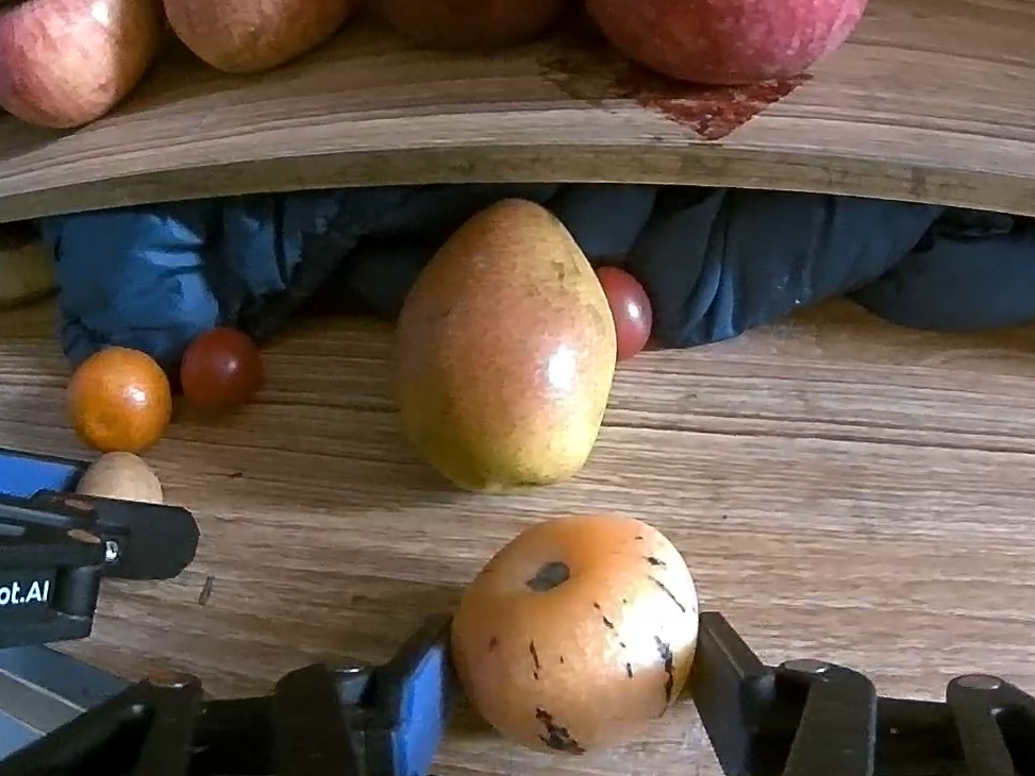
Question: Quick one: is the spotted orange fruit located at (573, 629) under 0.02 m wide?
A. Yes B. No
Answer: B. No

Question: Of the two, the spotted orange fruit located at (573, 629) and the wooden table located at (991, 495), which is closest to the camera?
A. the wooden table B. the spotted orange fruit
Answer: B. the spotted orange fruit

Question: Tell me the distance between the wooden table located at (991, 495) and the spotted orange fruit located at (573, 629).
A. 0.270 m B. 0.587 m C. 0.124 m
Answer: C. 0.124 m

